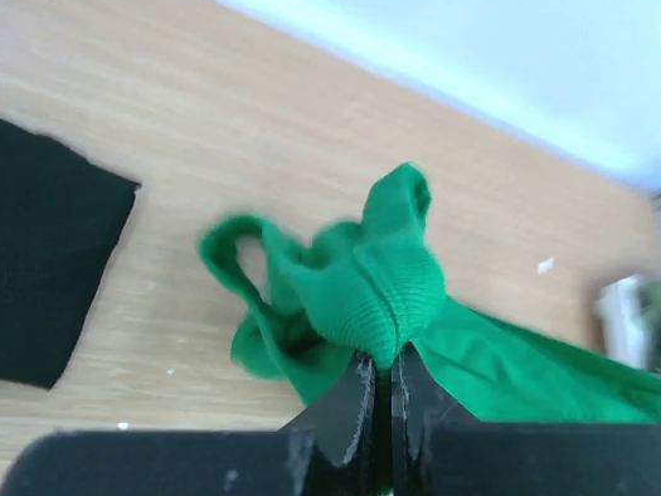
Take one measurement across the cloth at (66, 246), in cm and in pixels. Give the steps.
Physical size ~ 16.6 cm
Endpoints: (66, 147), (66, 365)
Size in pixels = 365 - 147 = 218 px
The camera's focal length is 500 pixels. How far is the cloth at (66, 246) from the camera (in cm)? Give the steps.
Depth = focal length * physical size / size in pixels = 500 * 16.6 / 218 = 38.1 cm
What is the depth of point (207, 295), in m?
0.419
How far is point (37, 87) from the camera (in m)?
0.391
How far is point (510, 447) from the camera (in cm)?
3.3
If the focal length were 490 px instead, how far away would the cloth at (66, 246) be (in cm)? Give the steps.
Depth = focal length * physical size / size in pixels = 490 * 16.6 / 218 = 37.3 cm
